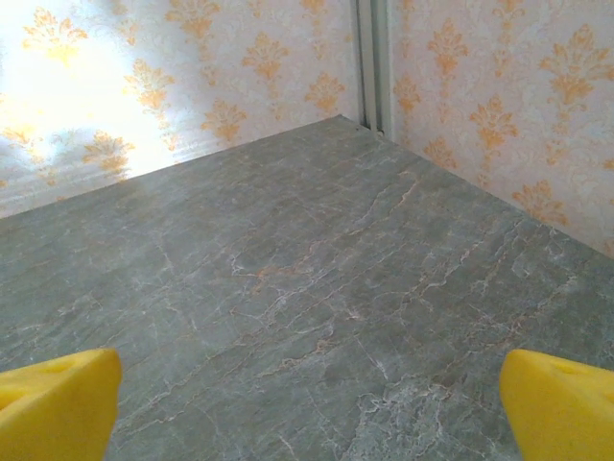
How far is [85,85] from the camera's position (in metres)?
0.406

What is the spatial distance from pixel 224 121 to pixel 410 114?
241 millimetres

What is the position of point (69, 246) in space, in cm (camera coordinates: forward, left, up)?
(35.4, 22.9, -1.8)

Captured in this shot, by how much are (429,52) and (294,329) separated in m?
0.347

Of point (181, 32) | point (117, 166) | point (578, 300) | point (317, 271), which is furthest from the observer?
point (117, 166)

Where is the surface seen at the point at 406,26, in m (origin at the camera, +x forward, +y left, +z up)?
(0.436, -0.112, 0.235)

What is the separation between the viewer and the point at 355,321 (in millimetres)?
234

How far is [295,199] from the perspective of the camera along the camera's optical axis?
0.365 metres

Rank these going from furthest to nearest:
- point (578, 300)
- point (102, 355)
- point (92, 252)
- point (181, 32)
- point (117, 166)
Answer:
point (117, 166)
point (181, 32)
point (92, 252)
point (578, 300)
point (102, 355)

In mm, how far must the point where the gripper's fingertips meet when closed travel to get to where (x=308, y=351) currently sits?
132

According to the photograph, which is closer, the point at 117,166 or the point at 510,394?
the point at 510,394

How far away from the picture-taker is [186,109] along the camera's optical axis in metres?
0.457

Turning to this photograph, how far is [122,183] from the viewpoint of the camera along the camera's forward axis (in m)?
0.454

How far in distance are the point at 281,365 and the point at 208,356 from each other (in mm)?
47

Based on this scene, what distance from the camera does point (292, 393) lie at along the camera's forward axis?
0.200 meters

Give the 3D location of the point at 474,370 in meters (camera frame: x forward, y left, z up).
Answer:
(0.195, -0.086, -0.075)

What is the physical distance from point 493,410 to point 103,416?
169 millimetres

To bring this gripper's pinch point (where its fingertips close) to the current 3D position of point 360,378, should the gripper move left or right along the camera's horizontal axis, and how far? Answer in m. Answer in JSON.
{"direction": "right", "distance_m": 0.026}

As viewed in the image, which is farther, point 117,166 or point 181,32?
point 117,166

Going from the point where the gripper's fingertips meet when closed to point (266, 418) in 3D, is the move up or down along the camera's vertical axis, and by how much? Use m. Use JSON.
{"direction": "down", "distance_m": 0.062}

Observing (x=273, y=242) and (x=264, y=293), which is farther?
(x=273, y=242)

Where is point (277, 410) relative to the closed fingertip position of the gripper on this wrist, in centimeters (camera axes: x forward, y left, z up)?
(10.0, 1.8, -5.9)

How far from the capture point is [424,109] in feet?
1.507

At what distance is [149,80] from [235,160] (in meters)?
0.132

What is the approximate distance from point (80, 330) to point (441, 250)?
26.4 cm

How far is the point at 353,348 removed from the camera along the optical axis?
21.8cm

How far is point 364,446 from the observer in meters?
0.173
